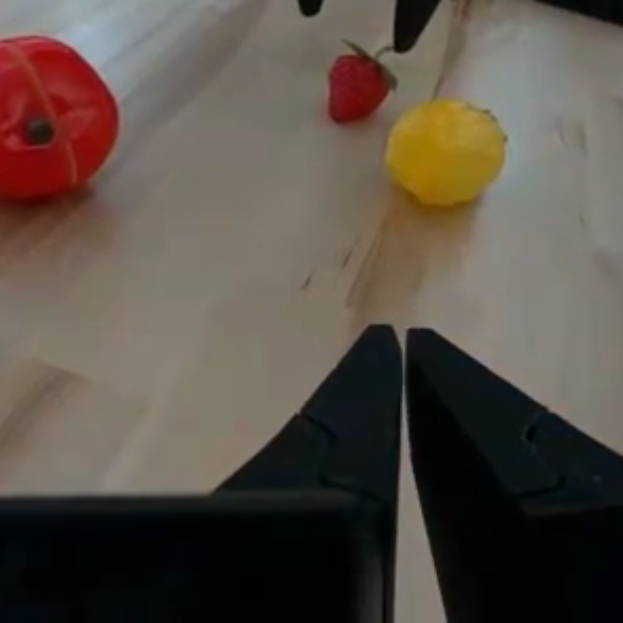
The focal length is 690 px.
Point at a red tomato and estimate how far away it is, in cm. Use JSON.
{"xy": [26, 107], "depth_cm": 22.8}
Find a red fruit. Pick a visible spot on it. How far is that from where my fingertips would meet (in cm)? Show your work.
Where the fingertips would meet: at (403, 369), depth: about 11.0 cm
Red fruit: at (361, 79), depth: about 34.2 cm
Forward = object depth - fingertip depth = 34.2 - 11.0 = 23.2 cm
Right of the fingertips: about 0.1 cm
Down from the fingertips: about -10.3 cm
Total distance = sqrt(forward^2 + right^2 + down^2) = sqrt(23.2^2 + 0.1^2 + (-10.3)^2) = 25.4 cm
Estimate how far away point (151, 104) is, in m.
0.33
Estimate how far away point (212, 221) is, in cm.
27.1
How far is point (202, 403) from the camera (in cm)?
20.4
